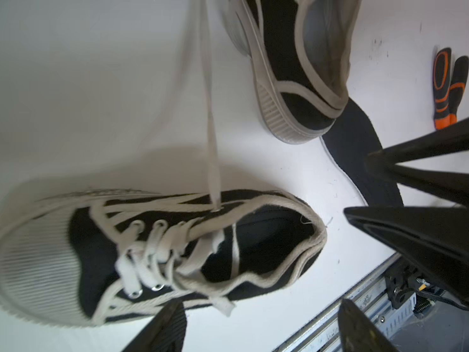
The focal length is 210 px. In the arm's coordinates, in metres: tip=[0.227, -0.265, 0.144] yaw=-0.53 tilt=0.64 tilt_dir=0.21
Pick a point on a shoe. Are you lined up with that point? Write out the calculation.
Shoe: pixel (295, 36)
Spot straight below the gripper: (199, 238)
Error right in the picture ≈ 0.054 m
Error up in the picture ≈ 0.150 m
Picture right, in the arm's axes = (cos(yaw), sin(yaw)) = (cos(-0.53), sin(-0.53)) = (0.863, -0.506)
Picture up, in the arm's axes = (-sin(yaw), cos(yaw)) = (0.506, 0.863)
Move = error right · picture right + error up · picture up = 0.054 · (0.863, -0.506) + 0.150 · (0.506, 0.863) = (0.123, 0.102) m
Target = tip + move = (0.227, -0.265) + (0.123, 0.102) = (0.350, -0.163) m
Distance to move = √(0.123² + 0.102²) = 0.160 m
Lined up (within 0.02 m)? 0.160 ≥ 0.02, so no
